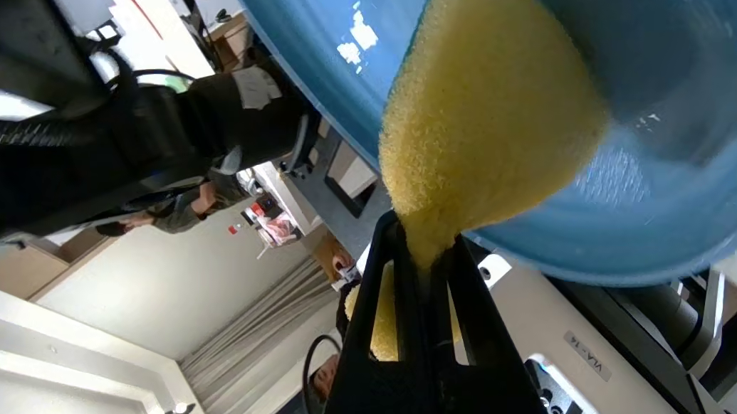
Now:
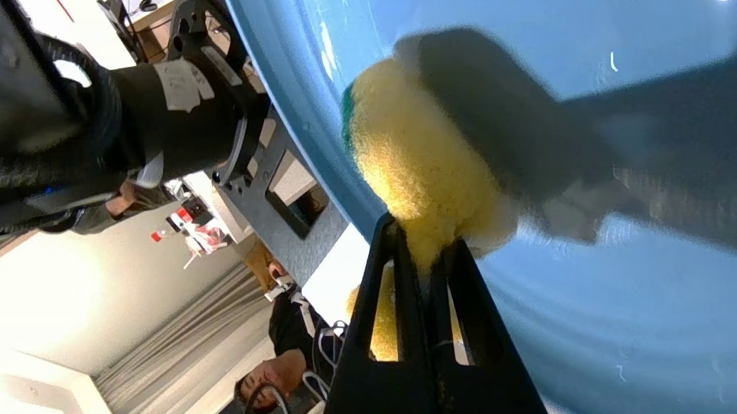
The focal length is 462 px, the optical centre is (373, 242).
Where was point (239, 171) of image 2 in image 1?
[302, 160]
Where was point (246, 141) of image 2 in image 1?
[308, 133]
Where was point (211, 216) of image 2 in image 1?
[280, 210]
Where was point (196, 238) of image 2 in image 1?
[268, 231]
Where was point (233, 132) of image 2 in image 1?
[297, 126]
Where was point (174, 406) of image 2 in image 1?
[250, 391]
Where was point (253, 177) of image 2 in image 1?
[314, 165]
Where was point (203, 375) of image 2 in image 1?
[275, 363]
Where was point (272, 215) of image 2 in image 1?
[330, 198]
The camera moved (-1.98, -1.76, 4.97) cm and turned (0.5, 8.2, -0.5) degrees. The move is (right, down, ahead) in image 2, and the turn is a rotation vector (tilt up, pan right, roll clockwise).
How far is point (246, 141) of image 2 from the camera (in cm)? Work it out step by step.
Match in image 1: (308, 133)
Lens distortion: small
Without the rotation = (308, 133) rotated by (-0.5, -8.2, 0.5) degrees = (240, 133)
Disparity in y = 133 - 141 = -8 px, too small to triangulate
Depth ≈ 35.1 cm
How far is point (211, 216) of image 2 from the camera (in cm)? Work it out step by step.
Match in image 1: (280, 210)
Lens distortion: small
Without the rotation = (280, 210) rotated by (-0.5, -8.2, 0.5) degrees = (209, 212)
Disparity in y = 212 - 216 = -4 px, too small to triangulate
Depth ≈ 153.9 cm
